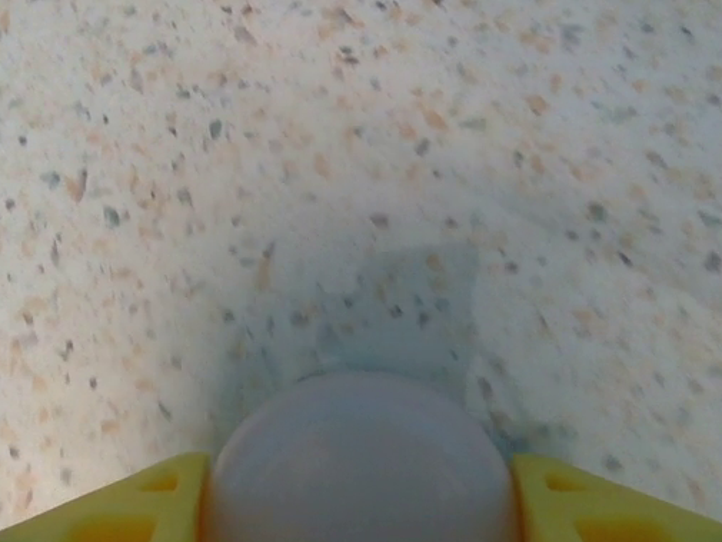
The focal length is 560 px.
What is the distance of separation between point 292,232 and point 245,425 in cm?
3.8

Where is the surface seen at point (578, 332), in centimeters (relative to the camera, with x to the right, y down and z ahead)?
(3.9, 1.1, 10.1)

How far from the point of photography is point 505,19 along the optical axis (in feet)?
0.349

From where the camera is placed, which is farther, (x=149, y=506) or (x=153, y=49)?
(x=153, y=49)

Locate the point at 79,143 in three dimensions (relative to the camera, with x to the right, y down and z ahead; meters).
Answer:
(-0.055, -0.025, 0.109)

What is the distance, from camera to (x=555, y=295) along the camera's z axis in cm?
10.2

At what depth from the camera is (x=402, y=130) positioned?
106 millimetres

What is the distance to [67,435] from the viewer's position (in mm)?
104

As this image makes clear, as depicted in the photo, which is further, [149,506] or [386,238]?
[386,238]

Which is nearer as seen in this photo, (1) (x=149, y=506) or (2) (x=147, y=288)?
(1) (x=149, y=506)

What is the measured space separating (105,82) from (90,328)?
0.158 feet

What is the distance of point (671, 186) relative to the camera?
0.102 metres

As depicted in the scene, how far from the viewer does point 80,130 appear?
0.109m

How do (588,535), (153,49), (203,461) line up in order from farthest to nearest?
(153,49) → (203,461) → (588,535)

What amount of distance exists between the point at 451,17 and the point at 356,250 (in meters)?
0.048

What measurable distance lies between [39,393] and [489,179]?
0.094 metres

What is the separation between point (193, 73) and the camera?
109 mm

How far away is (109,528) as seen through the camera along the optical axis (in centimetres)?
6.8

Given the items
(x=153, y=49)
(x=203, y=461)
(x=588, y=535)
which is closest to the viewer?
(x=588, y=535)

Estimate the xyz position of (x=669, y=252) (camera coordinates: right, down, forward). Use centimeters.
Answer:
(5.6, -0.3, 10.1)

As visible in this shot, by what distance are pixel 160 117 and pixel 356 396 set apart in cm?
6.7

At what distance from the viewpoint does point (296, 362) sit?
0.103m
